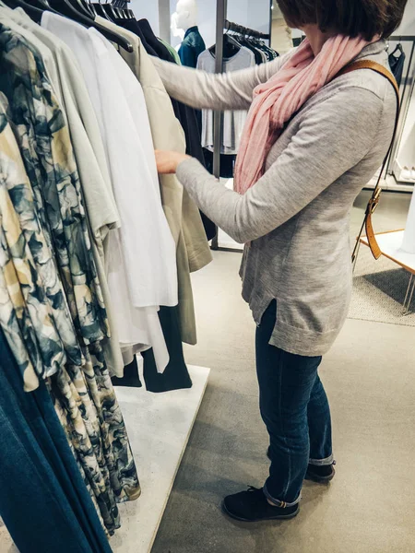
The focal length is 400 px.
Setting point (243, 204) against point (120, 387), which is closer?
point (243, 204)

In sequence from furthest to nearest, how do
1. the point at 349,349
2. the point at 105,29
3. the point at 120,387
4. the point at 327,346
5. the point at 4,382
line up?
the point at 349,349 → the point at 120,387 → the point at 327,346 → the point at 105,29 → the point at 4,382

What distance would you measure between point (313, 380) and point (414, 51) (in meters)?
4.66

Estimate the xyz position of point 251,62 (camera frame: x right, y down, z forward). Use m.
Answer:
(0.31, -1.52, 2.87)

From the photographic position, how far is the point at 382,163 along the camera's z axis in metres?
0.85

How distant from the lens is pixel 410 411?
178 centimetres

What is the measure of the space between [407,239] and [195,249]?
6.12ft

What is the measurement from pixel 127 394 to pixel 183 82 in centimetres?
124

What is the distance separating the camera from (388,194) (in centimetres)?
452

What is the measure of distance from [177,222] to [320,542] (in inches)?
44.3

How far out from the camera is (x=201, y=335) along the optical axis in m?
2.27

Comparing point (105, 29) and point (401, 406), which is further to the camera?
point (401, 406)

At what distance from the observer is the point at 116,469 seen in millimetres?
1140

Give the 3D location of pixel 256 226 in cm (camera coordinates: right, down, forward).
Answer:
(10, -10, 79)

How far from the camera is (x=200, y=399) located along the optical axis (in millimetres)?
1716

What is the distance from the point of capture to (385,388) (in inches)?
74.8

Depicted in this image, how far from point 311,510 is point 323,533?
3.2 inches

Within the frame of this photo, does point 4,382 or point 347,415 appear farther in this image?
point 347,415

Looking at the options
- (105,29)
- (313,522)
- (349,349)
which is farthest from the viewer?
(349,349)

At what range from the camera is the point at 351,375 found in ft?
6.48

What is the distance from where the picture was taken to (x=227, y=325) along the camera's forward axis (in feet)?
7.72

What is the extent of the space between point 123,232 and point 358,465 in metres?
1.31

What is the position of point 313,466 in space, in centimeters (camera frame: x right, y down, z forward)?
(39, 69, 147)
